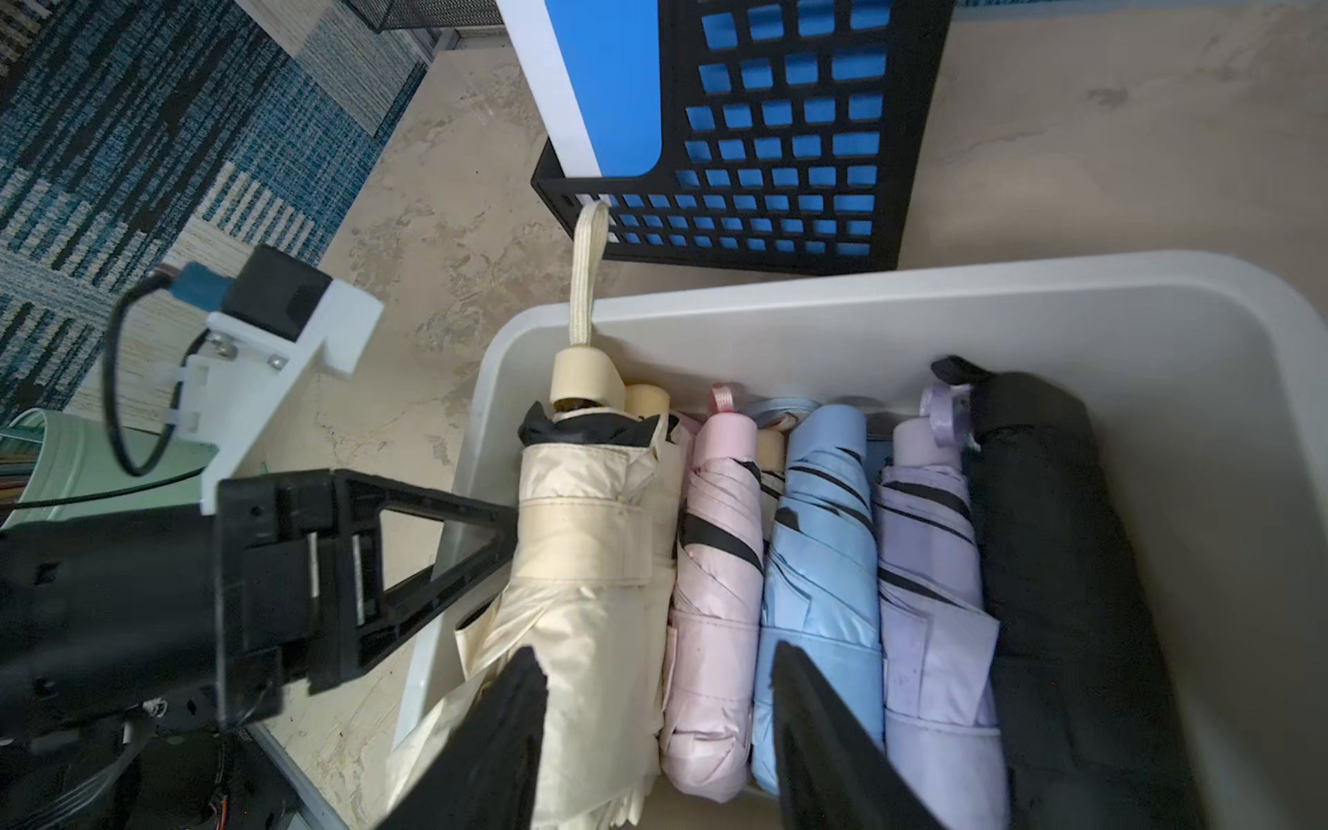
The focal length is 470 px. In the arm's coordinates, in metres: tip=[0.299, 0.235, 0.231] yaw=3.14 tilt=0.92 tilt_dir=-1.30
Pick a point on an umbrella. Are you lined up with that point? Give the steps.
Umbrella: pixel (818, 606)
Where the gripper would land if it went straight down: (755, 652)
Error right in the image: about 0.029 m
Error up in the image: about 0.017 m
Image right, in the arm's axes = (cos(yaw), sin(yaw)) = (cos(3.14), sin(3.14)) = (-1.000, 0.002)
Image up, in the arm's axes = (-sin(yaw), cos(yaw)) = (-0.002, -1.000)
Move = error right * image right + error up * image up = 0.029 * (-1.000, 0.002) + 0.017 * (-0.002, -1.000) = (-0.029, -0.017) m
New position = tip + move = (0.299, 0.235) + (-0.029, -0.017) = (0.270, 0.218) m
Distance to move = sqrt((-0.029)^2 + (-0.017)^2) = 0.034 m
Lined up (within 0.02 m)? 0.034 >= 0.02, so no
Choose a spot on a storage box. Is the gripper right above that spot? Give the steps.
Storage box: pixel (1183, 341)
Where the gripper would land if it went straight down: (755, 652)
Error right in the image: about 0.153 m
Error up in the image: about 0.090 m
Image right, in the arm's axes = (cos(yaw), sin(yaw)) = (cos(3.14), sin(3.14)) = (-1.000, 0.002)
Image up, in the arm's axes = (-sin(yaw), cos(yaw)) = (-0.002, -1.000)
Move = error right * image right + error up * image up = 0.153 * (-1.000, 0.002) + 0.090 * (-0.002, -1.000) = (-0.153, -0.090) m
New position = tip + move = (0.299, 0.235) + (-0.153, -0.090) = (0.146, 0.145) m
Distance to move = sqrt((-0.153)^2 + (-0.090)^2) = 0.178 m
Lined up (within 0.02 m)? 0.178 >= 0.02, so no
